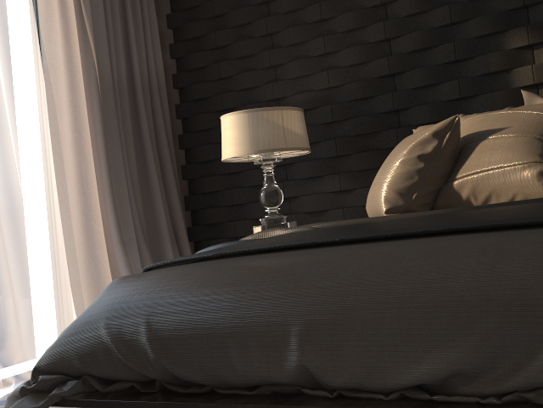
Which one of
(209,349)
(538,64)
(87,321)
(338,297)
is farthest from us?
(538,64)

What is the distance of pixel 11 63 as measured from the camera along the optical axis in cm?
407

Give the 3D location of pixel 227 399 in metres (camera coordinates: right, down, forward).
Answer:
(-0.10, 0.47, 1.90)

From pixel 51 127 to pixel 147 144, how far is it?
2.20 ft

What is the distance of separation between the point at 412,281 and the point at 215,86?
3.37 m

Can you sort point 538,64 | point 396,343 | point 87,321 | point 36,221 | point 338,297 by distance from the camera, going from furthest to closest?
point 36,221, point 538,64, point 87,321, point 338,297, point 396,343

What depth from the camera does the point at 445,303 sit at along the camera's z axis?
5.08 ft

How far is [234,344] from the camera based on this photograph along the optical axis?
1871mm

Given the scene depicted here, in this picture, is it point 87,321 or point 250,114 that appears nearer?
point 87,321

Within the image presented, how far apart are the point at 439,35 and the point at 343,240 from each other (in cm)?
222

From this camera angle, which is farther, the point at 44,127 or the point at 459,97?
the point at 44,127

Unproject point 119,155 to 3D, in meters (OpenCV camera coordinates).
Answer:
(-0.88, -0.29, 4.56)

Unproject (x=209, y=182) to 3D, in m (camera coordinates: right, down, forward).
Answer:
(-0.38, -0.14, 4.84)

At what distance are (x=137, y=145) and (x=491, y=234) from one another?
3417 millimetres

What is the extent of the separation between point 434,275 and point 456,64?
245 cm

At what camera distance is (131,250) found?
14.9ft

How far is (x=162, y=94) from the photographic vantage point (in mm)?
5034

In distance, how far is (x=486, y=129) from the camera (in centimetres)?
274

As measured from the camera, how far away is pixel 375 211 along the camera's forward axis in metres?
2.94

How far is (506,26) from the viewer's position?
3.60m

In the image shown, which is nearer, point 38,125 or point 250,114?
point 250,114

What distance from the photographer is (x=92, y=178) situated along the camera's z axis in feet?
14.3

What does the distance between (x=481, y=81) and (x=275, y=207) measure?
1.25 metres
